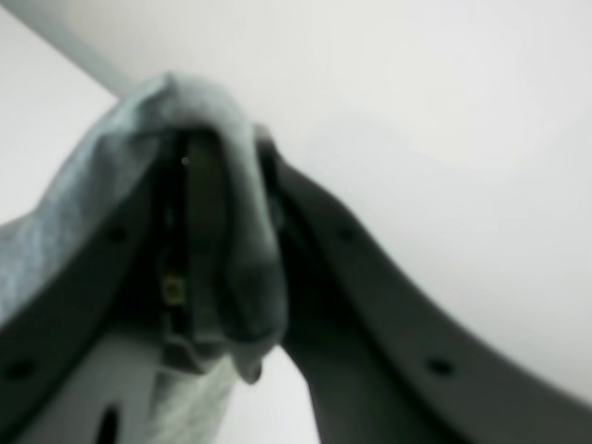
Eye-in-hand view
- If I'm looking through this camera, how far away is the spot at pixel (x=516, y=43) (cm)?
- I'd estimate 49.5 centimeters.
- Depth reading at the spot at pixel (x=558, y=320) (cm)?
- Close to 61.4 centimeters.
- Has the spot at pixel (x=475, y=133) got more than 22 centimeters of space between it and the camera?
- Yep.
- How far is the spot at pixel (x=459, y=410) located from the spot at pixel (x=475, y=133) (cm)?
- They're about 53.0 centimeters apart.
